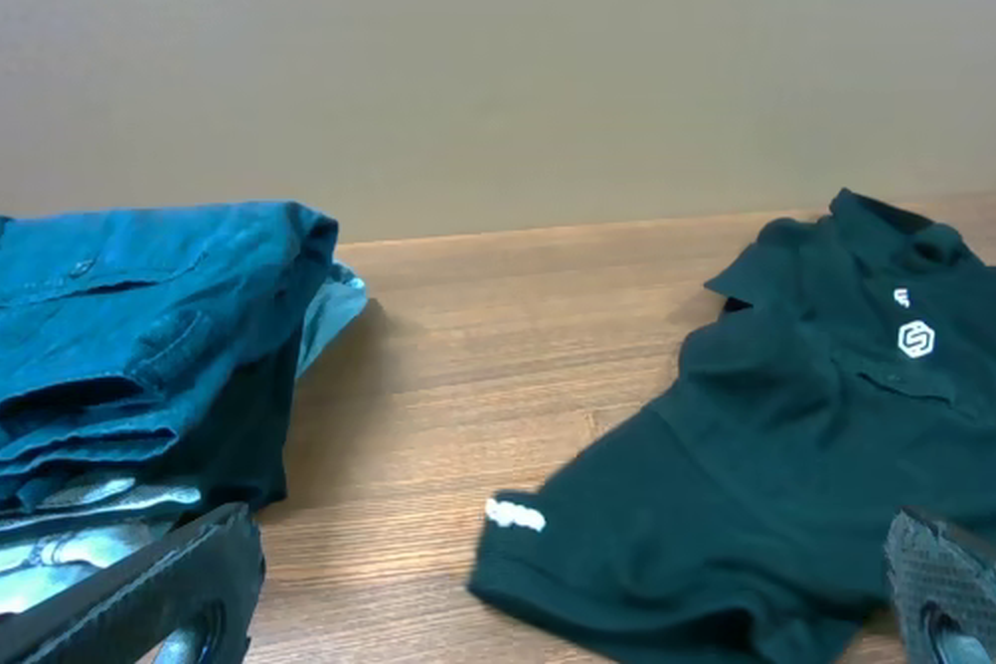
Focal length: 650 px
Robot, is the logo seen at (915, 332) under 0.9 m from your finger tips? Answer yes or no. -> Yes.
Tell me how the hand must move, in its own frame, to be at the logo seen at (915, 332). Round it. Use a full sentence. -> Measured from the fingertips in the tool frame, the logo seen at (915, 332) lies 0.22 m right, 0.13 m down and 0.30 m forward.
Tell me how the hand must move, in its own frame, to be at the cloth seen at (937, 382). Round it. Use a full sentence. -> Using the gripper's own axes, the move from the fingertips to the cloth seen at (937, 382) is 0.21 m right, 0.14 m down and 0.25 m forward.
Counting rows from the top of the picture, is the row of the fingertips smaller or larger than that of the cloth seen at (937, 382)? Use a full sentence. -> The row number is larger for the fingertips.
